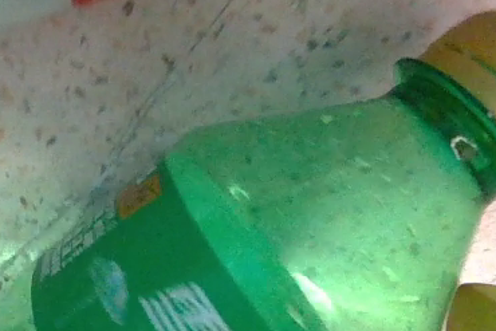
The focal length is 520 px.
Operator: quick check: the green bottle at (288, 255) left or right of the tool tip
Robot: Right.
